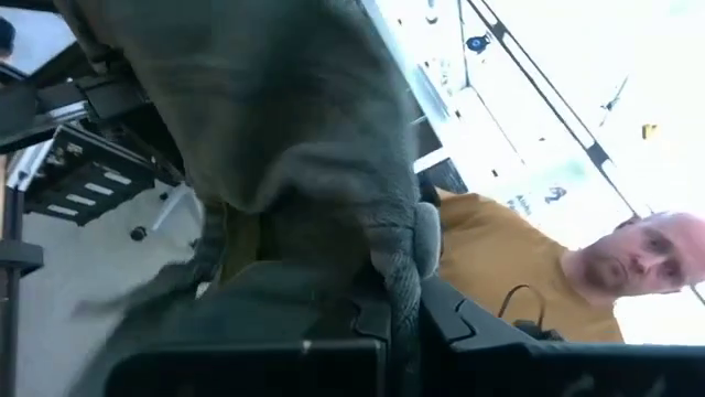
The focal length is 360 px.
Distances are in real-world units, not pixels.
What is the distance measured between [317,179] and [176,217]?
2118mm

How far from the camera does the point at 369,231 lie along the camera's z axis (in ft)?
0.303

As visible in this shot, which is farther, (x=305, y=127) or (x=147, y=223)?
(x=147, y=223)

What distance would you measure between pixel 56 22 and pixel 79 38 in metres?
0.625

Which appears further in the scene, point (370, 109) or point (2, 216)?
point (2, 216)

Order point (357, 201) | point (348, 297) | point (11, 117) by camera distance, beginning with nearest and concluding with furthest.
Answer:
point (348, 297)
point (357, 201)
point (11, 117)

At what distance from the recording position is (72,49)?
1.488ft

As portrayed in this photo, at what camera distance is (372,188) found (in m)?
0.097

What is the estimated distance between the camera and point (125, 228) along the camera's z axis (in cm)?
163.3

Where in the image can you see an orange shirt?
[518, 265]

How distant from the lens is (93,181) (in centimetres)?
61.7

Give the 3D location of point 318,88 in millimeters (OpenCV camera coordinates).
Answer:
(-11, -35, 110)

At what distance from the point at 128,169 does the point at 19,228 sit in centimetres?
22.4

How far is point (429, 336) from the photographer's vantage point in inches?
2.68

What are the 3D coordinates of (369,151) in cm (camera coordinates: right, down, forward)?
(0.4, -1.4, 10.1)

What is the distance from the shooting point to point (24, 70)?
20.18 inches

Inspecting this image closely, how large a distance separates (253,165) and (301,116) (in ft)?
0.086

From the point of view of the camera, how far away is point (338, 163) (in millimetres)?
103
